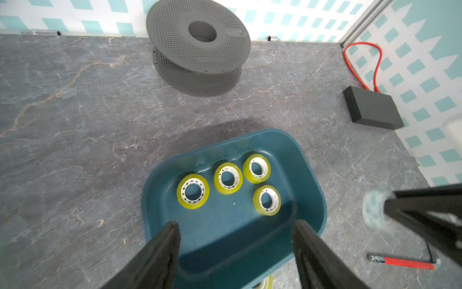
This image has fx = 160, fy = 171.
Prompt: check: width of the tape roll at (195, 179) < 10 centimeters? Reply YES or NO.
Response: YES

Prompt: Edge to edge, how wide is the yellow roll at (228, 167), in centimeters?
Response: 5.0 centimeters

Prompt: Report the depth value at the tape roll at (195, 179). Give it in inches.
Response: 10.1 inches

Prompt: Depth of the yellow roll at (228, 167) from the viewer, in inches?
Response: 10.9 inches

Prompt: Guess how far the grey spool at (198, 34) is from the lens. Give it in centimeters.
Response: 33.3 centimeters

